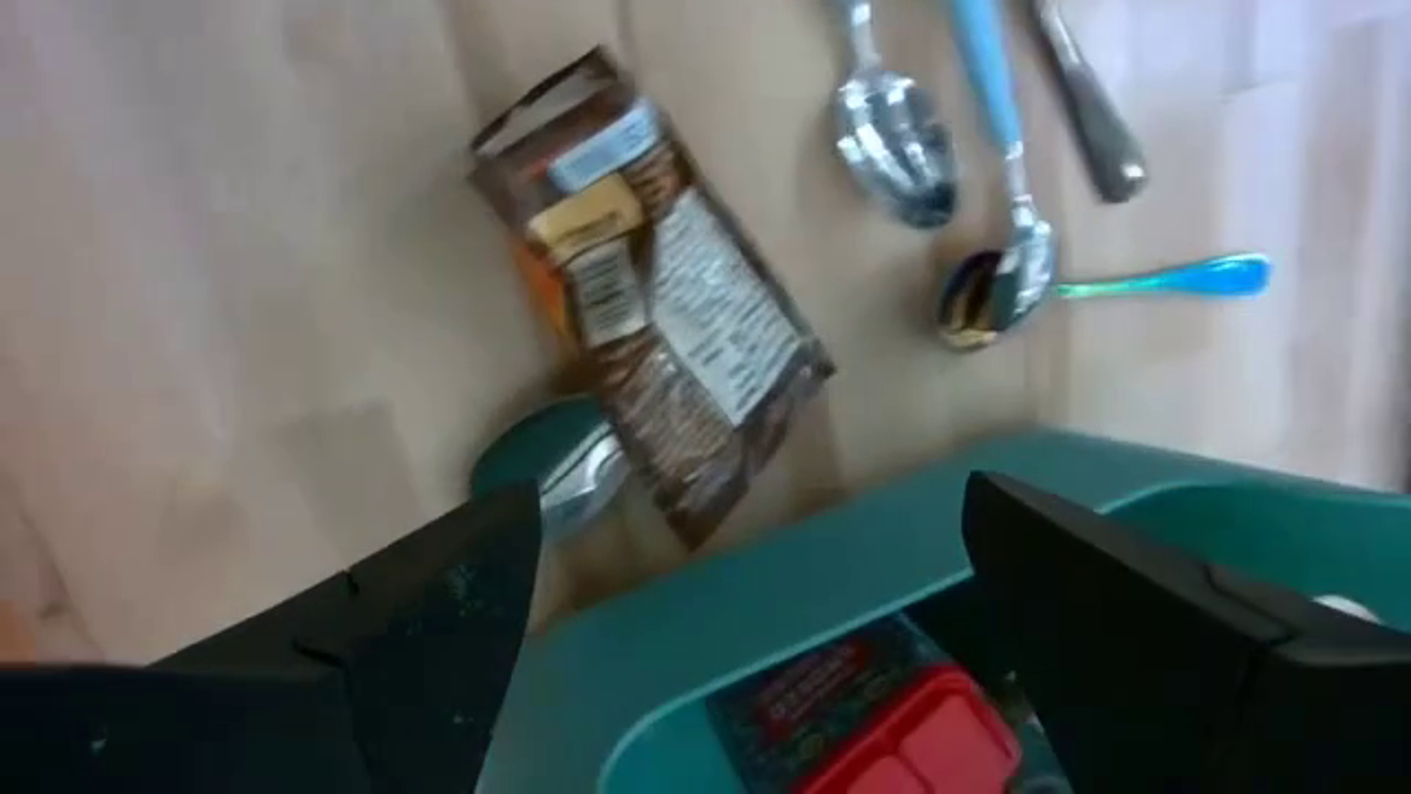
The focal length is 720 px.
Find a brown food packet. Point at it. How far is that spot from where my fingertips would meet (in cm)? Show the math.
Where the fingertips would meet: at (772, 512), depth: about 10.9 cm
Brown food packet: at (693, 345), depth: about 20.3 cm
Ahead = object depth - fingertip depth = 20.3 - 10.9 = 9.4 cm
Right of the fingertips: about -1.3 cm
Down from the fingertips: about -3.1 cm
Straight-line distance = sqrt(ahead^2 + right^2 + down^2) = sqrt(9.4^2 + (-1.3)^2 + (-3.1)^2) = 10.0 cm
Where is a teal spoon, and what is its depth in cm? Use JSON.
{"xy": [1226, 276], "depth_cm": 28.2}
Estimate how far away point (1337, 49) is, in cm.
27.6
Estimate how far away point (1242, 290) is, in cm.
28.7
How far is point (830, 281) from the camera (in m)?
0.23
